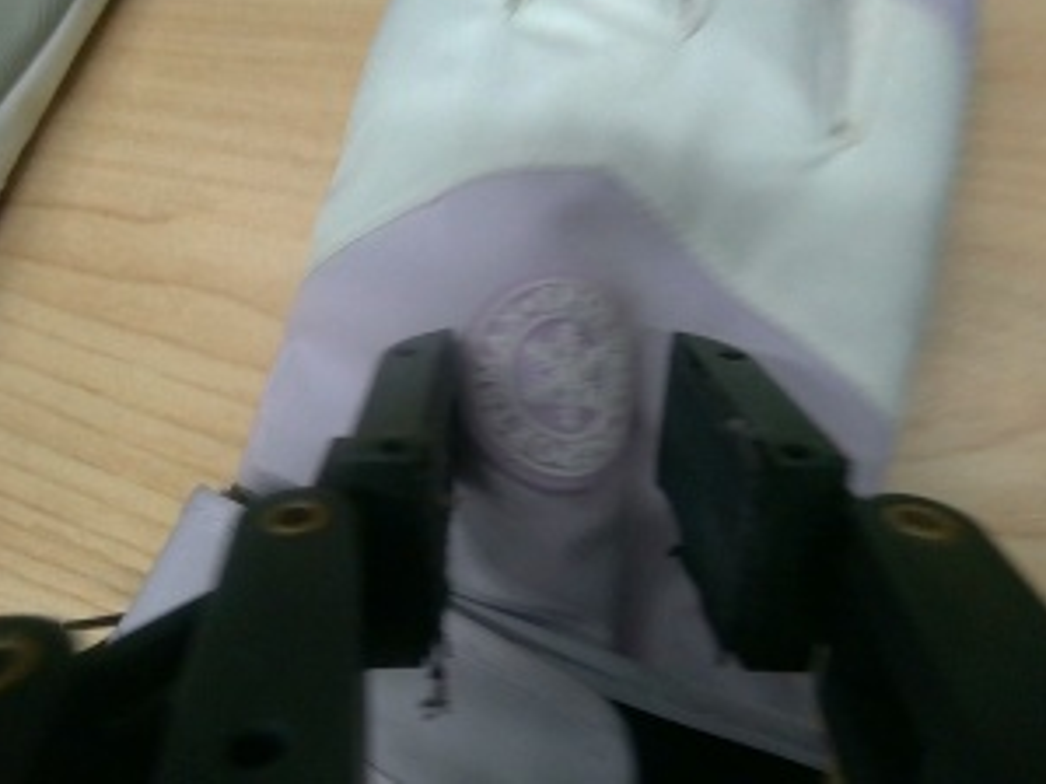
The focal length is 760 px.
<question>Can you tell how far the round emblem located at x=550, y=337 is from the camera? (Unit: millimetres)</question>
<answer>93 mm</answer>
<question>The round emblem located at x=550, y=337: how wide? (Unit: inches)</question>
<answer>0.8 in</answer>
